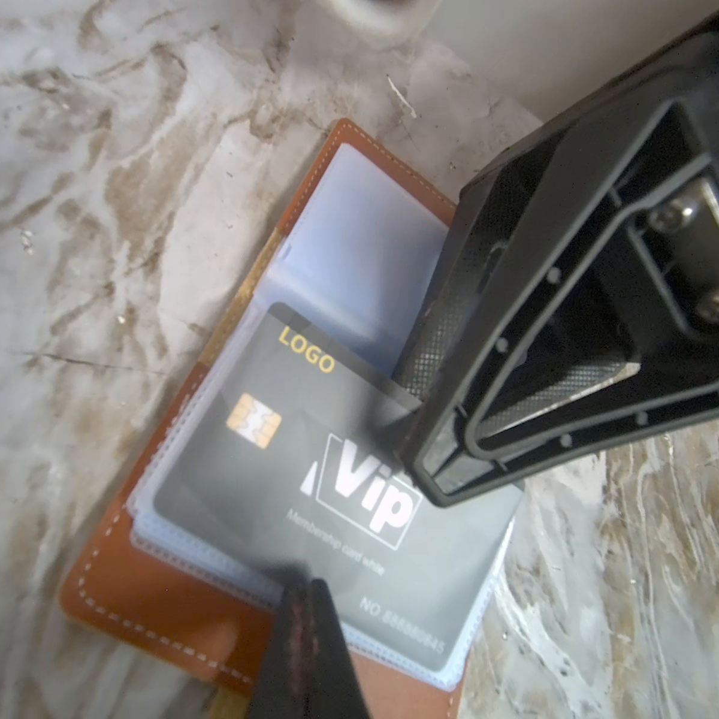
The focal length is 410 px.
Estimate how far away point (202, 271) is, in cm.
11.5
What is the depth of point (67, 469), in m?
0.092
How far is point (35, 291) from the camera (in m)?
0.098
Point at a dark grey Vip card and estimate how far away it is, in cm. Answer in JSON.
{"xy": [286, 485], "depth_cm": 9.5}
